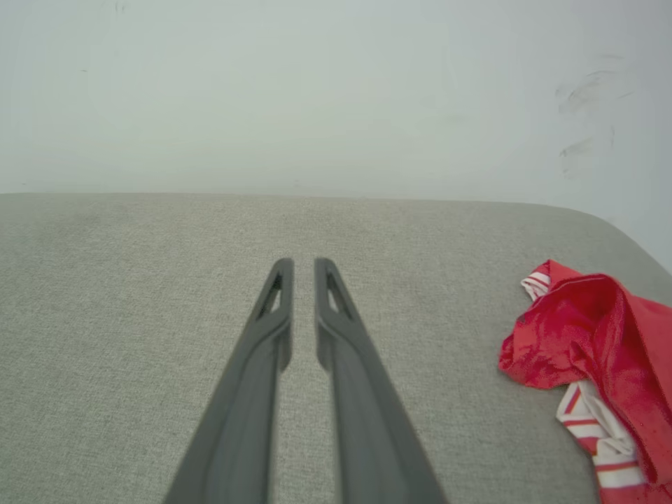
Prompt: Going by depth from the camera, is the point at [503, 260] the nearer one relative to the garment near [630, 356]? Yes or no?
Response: no

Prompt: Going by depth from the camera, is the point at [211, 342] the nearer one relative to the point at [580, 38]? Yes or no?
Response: yes

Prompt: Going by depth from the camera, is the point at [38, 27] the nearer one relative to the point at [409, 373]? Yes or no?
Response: no

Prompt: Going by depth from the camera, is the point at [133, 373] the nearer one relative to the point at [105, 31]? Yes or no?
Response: yes

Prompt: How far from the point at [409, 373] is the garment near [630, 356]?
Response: 0.132 metres

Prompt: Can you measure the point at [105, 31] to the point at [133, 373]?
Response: 0.594 metres

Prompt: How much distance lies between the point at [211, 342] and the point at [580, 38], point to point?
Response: 0.645 metres

